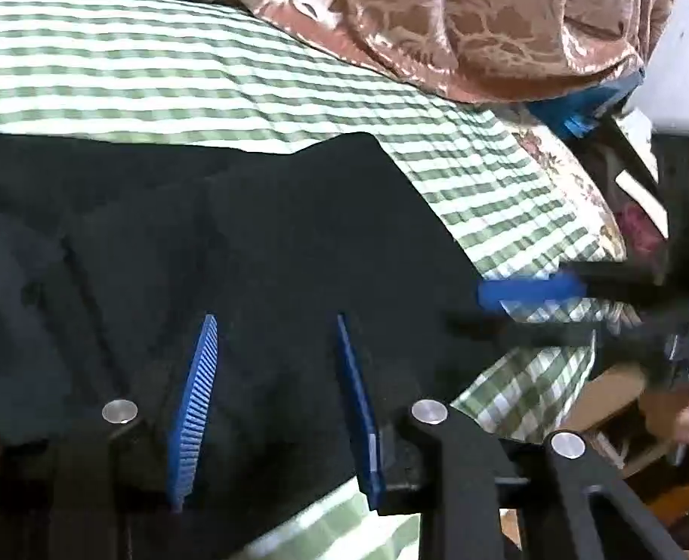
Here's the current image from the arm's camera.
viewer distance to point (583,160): 33.0 in
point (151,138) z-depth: 11.1 in
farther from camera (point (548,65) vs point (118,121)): point (548,65)
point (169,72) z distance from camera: 13.4 in
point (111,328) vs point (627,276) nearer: point (111,328)
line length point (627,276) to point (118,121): 12.8 in
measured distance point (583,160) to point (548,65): 11.9 in
